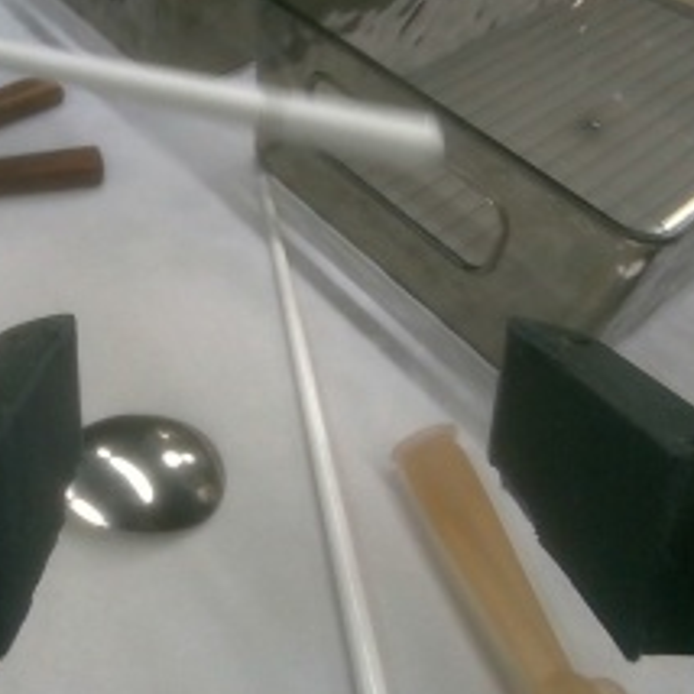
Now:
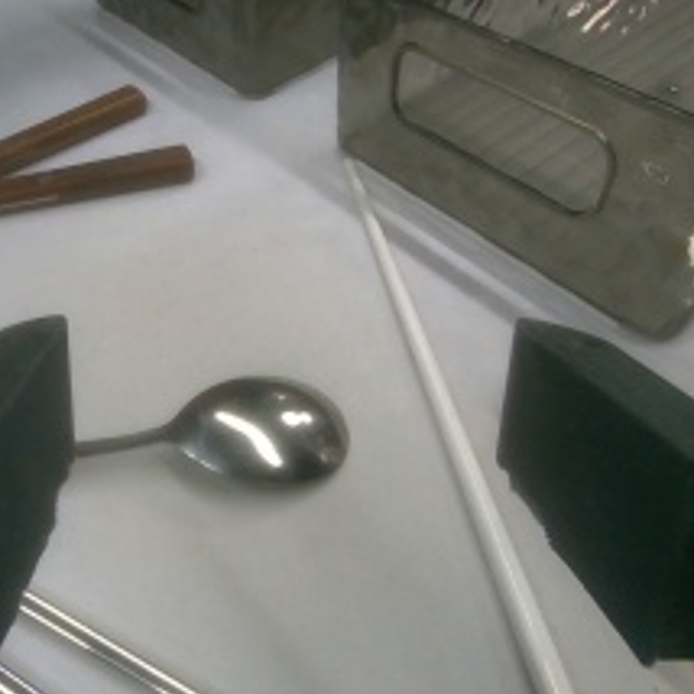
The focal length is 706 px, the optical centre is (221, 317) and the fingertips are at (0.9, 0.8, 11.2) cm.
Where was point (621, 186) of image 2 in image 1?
[511, 248]
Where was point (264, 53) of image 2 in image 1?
[186, 50]
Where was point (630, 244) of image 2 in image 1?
[520, 301]
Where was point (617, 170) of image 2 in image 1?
[508, 233]
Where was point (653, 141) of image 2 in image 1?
[541, 212]
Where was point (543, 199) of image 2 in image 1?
[441, 248]
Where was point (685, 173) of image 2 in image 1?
[571, 248]
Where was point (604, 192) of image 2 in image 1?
[497, 253]
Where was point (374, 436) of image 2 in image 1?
[251, 479]
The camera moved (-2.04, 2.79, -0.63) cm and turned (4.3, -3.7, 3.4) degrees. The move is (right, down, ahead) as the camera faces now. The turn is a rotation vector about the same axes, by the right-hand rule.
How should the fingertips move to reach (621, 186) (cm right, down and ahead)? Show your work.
In image 1: (511, 248)
Lens distortion: small
Corrected for the turn = (511, 248) rotated by (-4.3, 3.7, -3.4) degrees = (561, 281)
Disparity in y = 281 - 186 = 95 px
Pixels from centre = 281 - 317 = -36 px
Depth = (focal length · move down - pixels from centre · move ahead) / disparity = (706 · 2.79 - (-36) · (-0.63)) / 95 = (1969.74 - 22.68) / 95 = 1947.06 / 95 = 20.5 cm
Right of the camera = (x - centre x) · depth / focal length = (621 - 221) · 20.5 / 706 = 11.6 cm
Down from the camera = (y - centre y) · depth / focal length = (186 - 317) · 20.5 / 706 = -3.8 cm
From the fingertips = (right, down, depth) - fingertips = (11.6, -3.8, 20.5) - (0.9, 0.8, 11.2) = (10.7, -4.6, 9.3) cm
Would the fingertips close on that exact spot? no
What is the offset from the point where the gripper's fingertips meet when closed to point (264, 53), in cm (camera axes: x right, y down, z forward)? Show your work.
In image 1: (186, 50)
Lens distortion: small
Corrected for the turn = (186, 50) rotated by (-4.3, 3.7, -3.4) degrees = (218, 111)
Disparity in y = 111 - 53 = 58 px
Pixels from centre = 111 - 317 = -206 px
Depth = (focal length · move down - pixels from centre · move ahead) / disparity = (706 · 2.79 - (-206) · (-0.63)) / 58 = (1969.74 - 129.78) / 58 = 1839.96 / 58 = 31.7 cm
Right of the camera = (x - centre x) · depth / focal length = (264 - 221) · 31.7 / 706 = 1.9 cm
Down from the camera = (y - centre y) · depth / focal length = (53 - 317) · 31.7 / 706 = -11.9 cm
From the fingertips = (right, down, depth) - fingertips = (1.9, -11.9, 31.7) - (0.9, 0.8, 11.2) = (1.0, -12.7, 20.5) cm
Would the fingertips close on that exact spot? no
